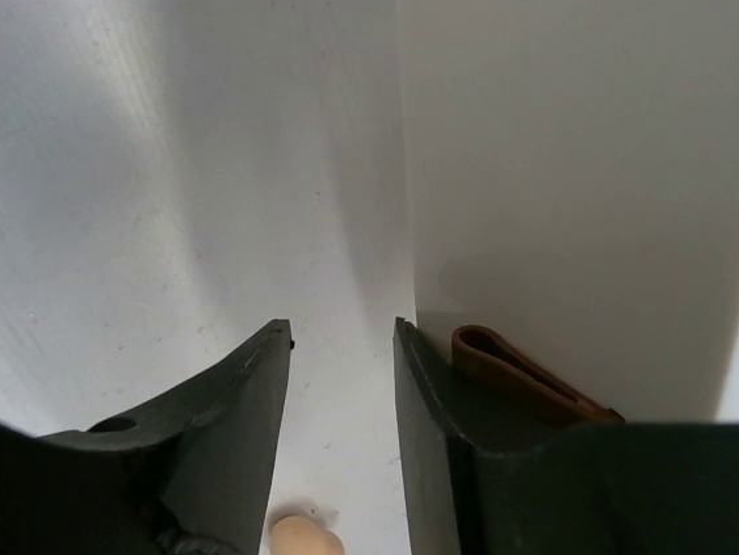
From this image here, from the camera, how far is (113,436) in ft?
0.21

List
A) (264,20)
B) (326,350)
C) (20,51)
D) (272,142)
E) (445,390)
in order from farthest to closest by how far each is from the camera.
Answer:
(326,350) > (272,142) > (264,20) > (20,51) > (445,390)

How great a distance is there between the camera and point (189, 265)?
246 mm

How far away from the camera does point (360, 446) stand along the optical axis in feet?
1.15

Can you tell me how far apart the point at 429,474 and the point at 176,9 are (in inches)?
8.21

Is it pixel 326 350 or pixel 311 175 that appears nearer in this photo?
pixel 311 175

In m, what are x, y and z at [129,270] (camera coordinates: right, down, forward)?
(-0.110, -0.003, 0.232)

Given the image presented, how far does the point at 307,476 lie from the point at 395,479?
0.258 ft

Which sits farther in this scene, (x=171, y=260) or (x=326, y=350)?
(x=326, y=350)

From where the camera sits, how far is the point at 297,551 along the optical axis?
1.039 ft

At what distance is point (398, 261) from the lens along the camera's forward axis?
310 millimetres

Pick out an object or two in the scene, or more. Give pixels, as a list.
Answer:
- brown loop handle (520, 375)

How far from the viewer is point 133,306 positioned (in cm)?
23.9

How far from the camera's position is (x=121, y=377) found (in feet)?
0.81

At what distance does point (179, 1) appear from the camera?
0.20 m

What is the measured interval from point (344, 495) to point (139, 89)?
286 millimetres

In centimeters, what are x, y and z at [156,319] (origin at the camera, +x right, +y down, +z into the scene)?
(-10.3, 2.0, 24.7)

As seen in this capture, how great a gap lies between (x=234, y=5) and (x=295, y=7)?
0.03 meters
